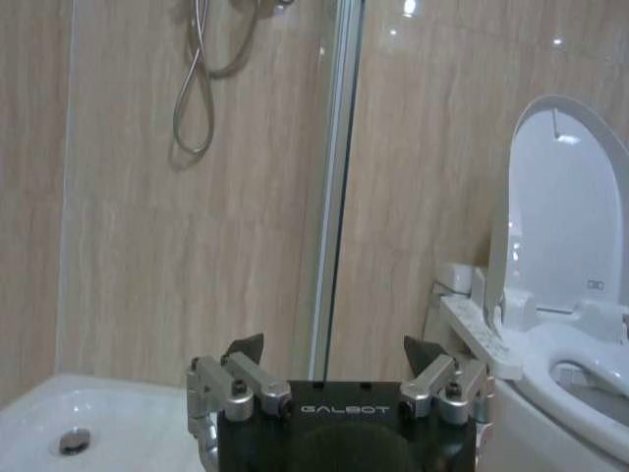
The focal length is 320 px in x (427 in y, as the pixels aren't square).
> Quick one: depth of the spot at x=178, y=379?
The depth of the spot at x=178, y=379 is 1068 mm.
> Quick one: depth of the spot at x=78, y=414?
The depth of the spot at x=78, y=414 is 933 mm.
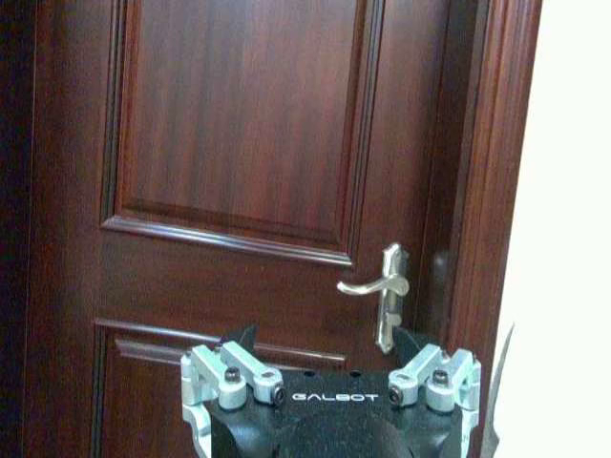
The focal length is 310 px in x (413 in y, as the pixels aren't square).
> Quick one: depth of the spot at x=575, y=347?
The depth of the spot at x=575, y=347 is 476 mm.
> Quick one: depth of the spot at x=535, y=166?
The depth of the spot at x=535, y=166 is 457 mm.
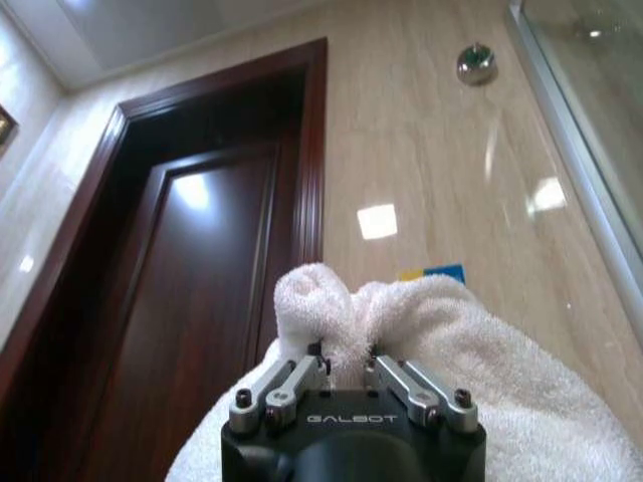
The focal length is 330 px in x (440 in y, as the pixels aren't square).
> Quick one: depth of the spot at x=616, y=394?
The depth of the spot at x=616, y=394 is 404 mm.
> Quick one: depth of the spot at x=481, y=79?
The depth of the spot at x=481, y=79 is 678 mm.
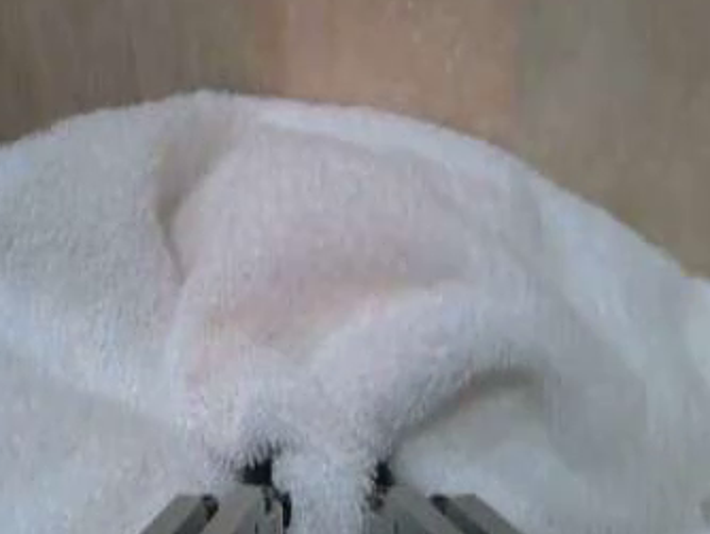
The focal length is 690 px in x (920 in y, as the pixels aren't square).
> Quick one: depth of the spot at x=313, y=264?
The depth of the spot at x=313, y=264 is 211 mm.
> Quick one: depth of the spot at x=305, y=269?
The depth of the spot at x=305, y=269 is 210 mm.
